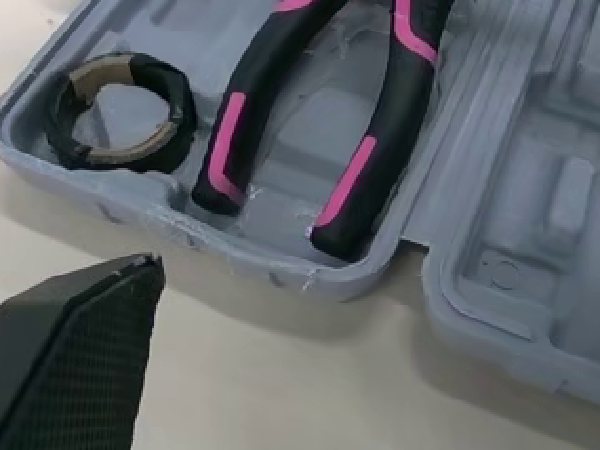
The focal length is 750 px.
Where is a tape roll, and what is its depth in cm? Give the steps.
Location: (69, 122)
Opposite edges: (48, 107), (197, 115)
Span in pixels = sqrt((197 - 48)^2 + (115 - 107)^2) = 149 px
Real span ≈ 4.3 cm
Depth = focal length * real span / span in pixels = 750 * 4.3 / 149 = 21.6 cm
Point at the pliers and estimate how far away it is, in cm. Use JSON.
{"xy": [399, 44], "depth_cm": 20.7}
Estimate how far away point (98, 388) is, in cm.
7.8
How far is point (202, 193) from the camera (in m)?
0.198
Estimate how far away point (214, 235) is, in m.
0.187
